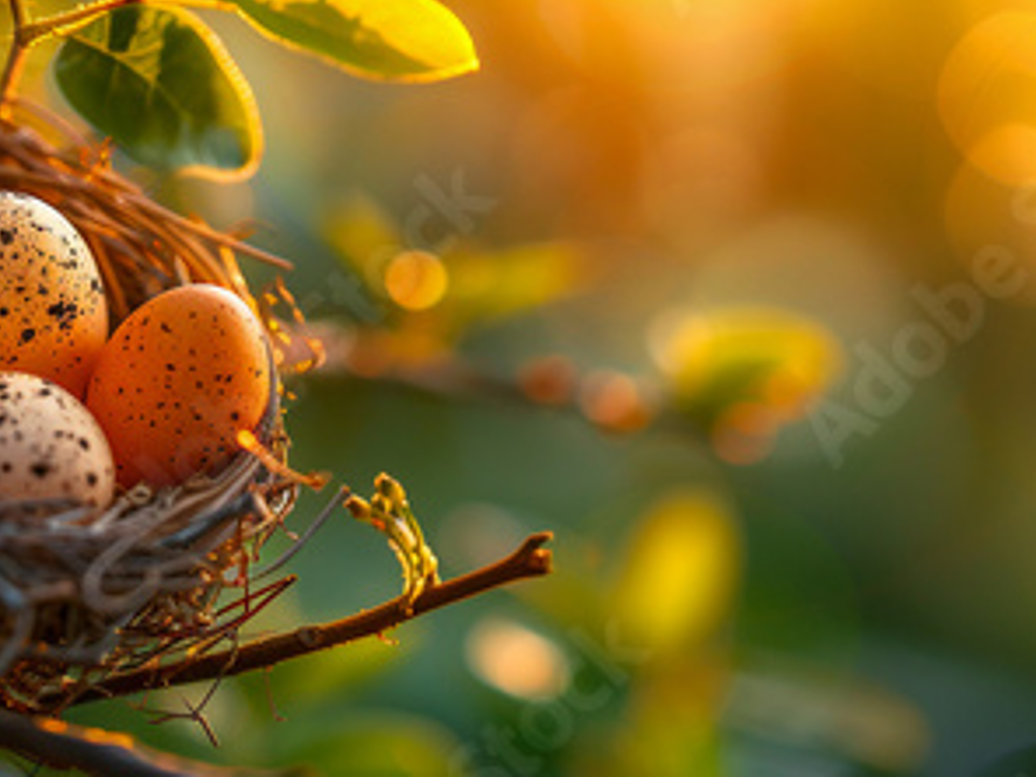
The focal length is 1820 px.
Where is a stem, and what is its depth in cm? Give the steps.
Location: (323, 631)
Edges: (40, 701), (551, 558)
Apparent span = √((551 - 40)² + (701 - 558)²) = 531 px
Real span ≈ 6.6 cm
Distance from the camera = focal length × real span / apparent span = 1820 × 6.6 / 531 = 22.6 cm
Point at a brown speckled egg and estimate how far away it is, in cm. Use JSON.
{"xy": [12, 442], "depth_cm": 23.8}
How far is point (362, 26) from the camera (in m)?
0.235
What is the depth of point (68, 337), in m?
0.278
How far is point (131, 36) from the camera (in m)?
0.264
